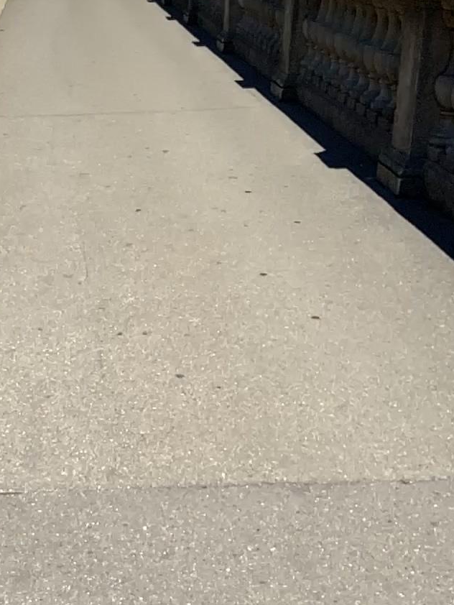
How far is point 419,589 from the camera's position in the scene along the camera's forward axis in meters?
2.47

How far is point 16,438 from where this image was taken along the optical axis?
3095 mm

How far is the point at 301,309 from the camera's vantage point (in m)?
4.14

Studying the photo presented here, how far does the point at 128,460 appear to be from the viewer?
3.00 meters

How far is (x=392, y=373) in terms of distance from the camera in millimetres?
3633

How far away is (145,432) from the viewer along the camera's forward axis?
317 centimetres

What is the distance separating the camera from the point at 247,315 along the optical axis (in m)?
4.06

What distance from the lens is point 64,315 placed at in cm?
399
